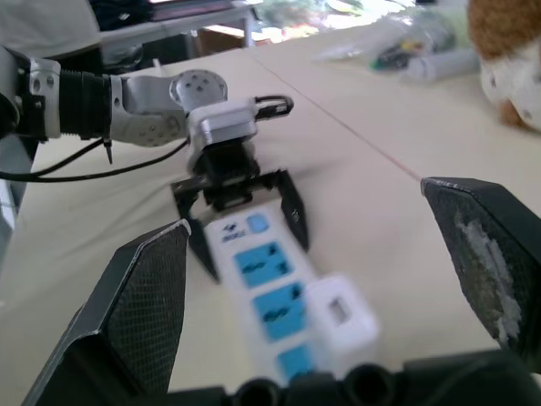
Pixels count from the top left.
Input: If you stretched a string from point <323, 341> straight to point <500, 50>, how long would it be? Reply in plain English.
Output: The Euclidean distance from point <323, 341> to point <500, 50> measures 0.361 m.
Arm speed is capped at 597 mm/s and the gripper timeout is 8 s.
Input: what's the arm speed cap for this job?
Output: The arm speed is capped at 597 mm/s.
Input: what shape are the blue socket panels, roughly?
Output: roughly square
Input: How far does the camera sit from the charger at <341, 316>? Reply in plain English.
Output: The distance between the lens and the charger at <341, 316> is 0.181 m.
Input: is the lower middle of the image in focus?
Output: No, the lower middle is noticeably blurry.
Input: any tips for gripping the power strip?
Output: Grip it across its narrow sides and keep the fingers out of the socket openings.
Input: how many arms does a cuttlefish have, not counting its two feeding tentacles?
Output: eight
